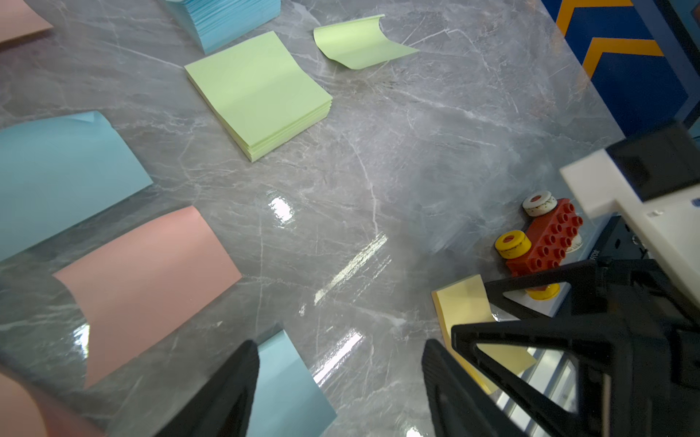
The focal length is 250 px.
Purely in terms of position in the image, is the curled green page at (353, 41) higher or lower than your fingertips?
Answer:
Higher
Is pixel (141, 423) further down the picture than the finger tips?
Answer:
Yes
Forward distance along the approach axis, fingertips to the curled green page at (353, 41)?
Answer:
21.9 cm
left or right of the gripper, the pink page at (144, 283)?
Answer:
Left
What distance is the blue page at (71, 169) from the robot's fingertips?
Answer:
18.3 cm
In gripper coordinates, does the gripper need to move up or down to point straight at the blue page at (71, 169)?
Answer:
Up
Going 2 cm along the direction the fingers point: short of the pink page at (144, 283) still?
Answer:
Yes
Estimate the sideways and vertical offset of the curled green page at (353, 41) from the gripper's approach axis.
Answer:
Right 1.1 cm, up 12.1 cm
